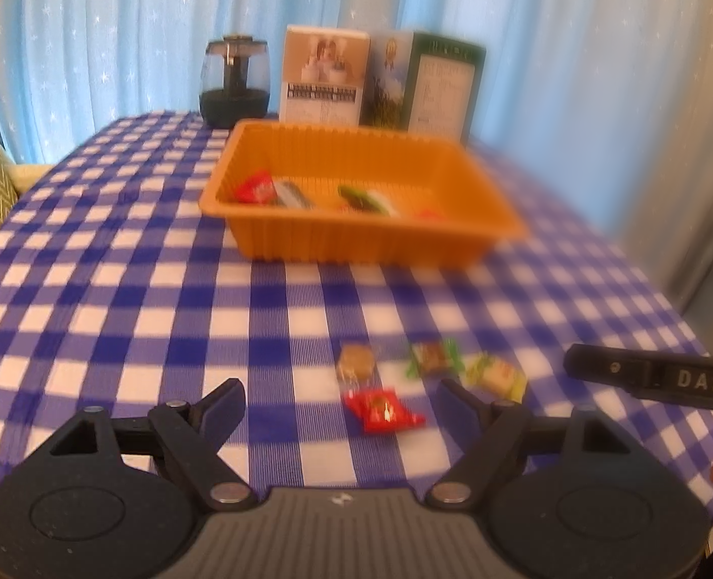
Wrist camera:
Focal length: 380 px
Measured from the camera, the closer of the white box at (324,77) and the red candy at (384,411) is the red candy.
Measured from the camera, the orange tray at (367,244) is 31.1 centimetres away.
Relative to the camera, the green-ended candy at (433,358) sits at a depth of 24.5 centimetres.
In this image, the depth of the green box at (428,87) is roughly 49.7 centimetres.
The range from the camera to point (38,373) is 18.5 centimetres.
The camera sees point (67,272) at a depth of 26.4 centimetres.
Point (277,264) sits 31.7 centimetres from the camera.
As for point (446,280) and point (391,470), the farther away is point (446,280).
